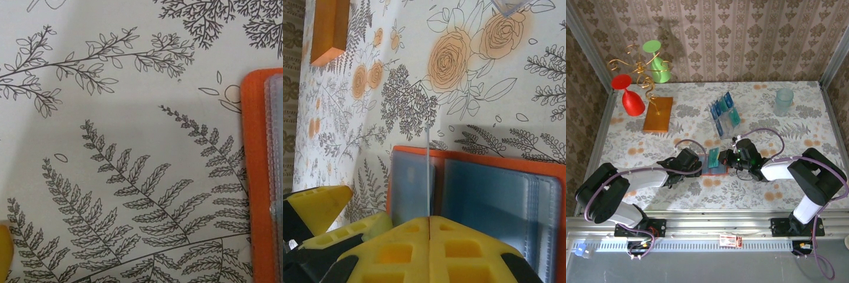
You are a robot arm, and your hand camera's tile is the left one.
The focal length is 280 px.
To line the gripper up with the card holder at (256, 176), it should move 1.5 inches to the right and 0.6 inches up.
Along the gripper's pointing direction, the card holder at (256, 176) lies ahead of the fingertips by 0.5 inches.
